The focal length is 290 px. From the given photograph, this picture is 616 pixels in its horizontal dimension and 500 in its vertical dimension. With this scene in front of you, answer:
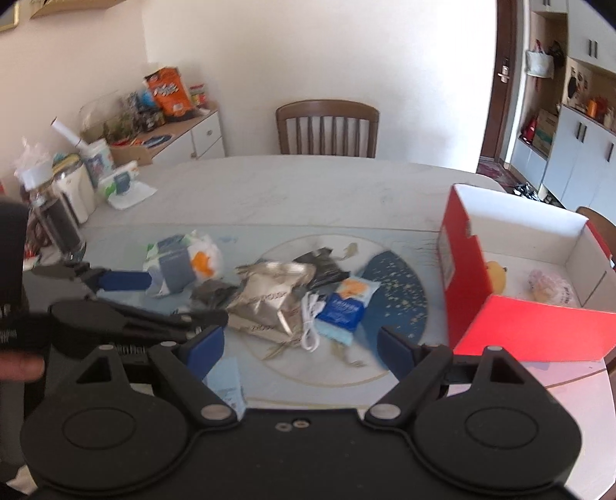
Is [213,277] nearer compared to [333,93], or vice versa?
[213,277]

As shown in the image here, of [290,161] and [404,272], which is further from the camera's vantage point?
[290,161]

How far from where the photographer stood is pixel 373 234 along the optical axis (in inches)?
17.77

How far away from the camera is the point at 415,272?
15.17 inches

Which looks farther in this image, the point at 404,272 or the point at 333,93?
the point at 333,93

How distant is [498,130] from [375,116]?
2378 mm

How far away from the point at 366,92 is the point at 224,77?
647mm

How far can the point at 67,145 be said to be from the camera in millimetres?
610

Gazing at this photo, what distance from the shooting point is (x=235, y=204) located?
1.765ft

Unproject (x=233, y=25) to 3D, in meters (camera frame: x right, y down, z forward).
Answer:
(-0.296, -1.035, 0.899)

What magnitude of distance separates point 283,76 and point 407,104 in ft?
1.858

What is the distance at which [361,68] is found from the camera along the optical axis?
1010 millimetres

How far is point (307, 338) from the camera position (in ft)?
1.025

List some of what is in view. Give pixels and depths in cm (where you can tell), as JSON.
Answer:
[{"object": "white cable", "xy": [310, 327]}, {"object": "crumpled silver bag", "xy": [270, 296], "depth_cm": 31.7}, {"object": "pale bag", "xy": [551, 289]}, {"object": "round placemat", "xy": [400, 292], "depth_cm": 35.9}, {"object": "wipes pack", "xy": [123, 185], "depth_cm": 59.1}, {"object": "wooden chair", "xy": [327, 127], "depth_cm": 120.5}]

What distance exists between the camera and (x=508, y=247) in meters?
0.385

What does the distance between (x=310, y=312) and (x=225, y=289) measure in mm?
106

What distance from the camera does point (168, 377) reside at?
68mm

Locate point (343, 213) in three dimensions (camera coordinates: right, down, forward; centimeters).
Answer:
(7.3, -8.9, 49.7)
